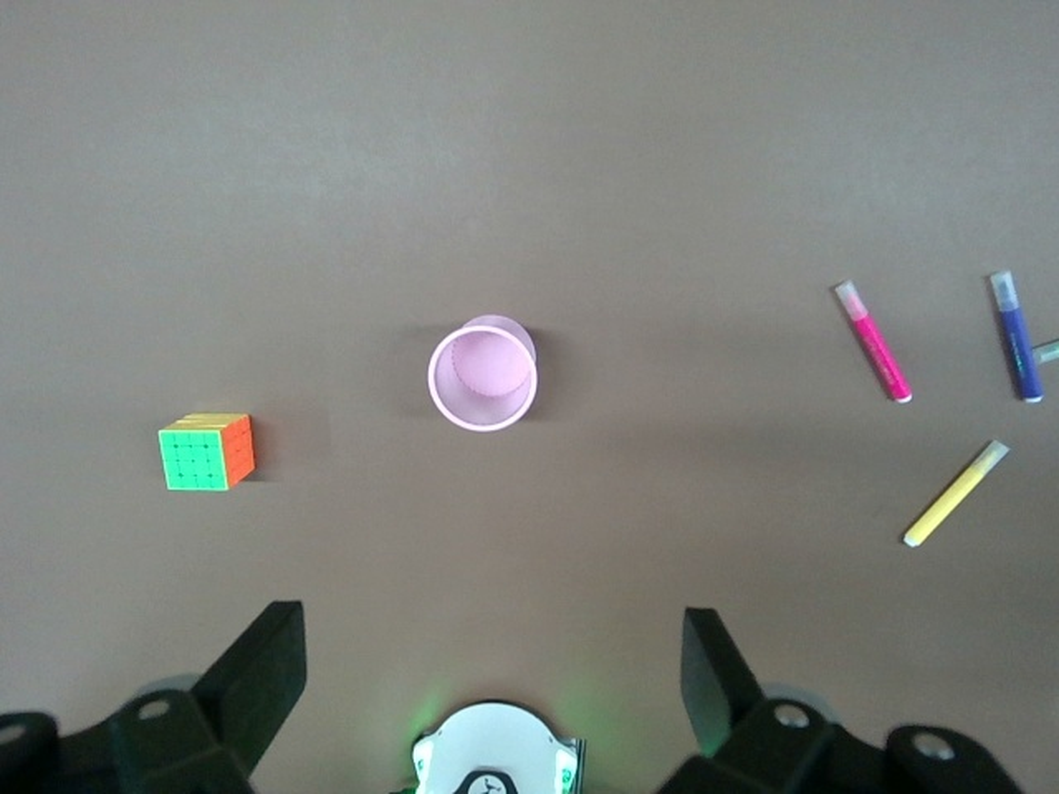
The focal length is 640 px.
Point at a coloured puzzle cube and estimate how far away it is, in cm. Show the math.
Position in the image: (207, 447)
Edge pixels: (206, 414), (206, 490)
Span in the image = 490 - 414 = 76 px
True span: about 7.5 cm
Distance from the camera = focal length * true span / span in the image = 640 * 7.5 / 76 = 63.2 cm
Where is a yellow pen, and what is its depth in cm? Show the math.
Position in the image: (990, 455)
Edge pixels: (907, 544), (1002, 443)
Span in the image = sqrt((1002 - 907)^2 + (544 - 443)^2) = 139 px
True span: about 13.3 cm
Distance from the camera = focal length * true span / span in the image = 640 * 13.3 / 139 = 61.2 cm
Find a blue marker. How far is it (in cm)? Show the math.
Position in the image: (1016, 338)
Edge pixels: (999, 271), (1034, 401)
Span in the image = sqrt((1034 - 999)^2 + (401 - 271)^2) = 135 px
True span: about 12.9 cm
Distance from the camera = focal length * true span / span in the image = 640 * 12.9 / 135 = 61.2 cm
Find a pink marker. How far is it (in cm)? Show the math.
Position in the image: (877, 348)
Edge pixels: (841, 283), (905, 401)
Span in the image = sqrt((905 - 841)^2 + (401 - 283)^2) = 134 px
True span: about 13.1 cm
Distance from the camera = focal length * true span / span in the image = 640 * 13.1 / 134 = 62.6 cm
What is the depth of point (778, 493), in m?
0.648
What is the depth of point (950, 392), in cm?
61.6
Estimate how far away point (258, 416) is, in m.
0.647
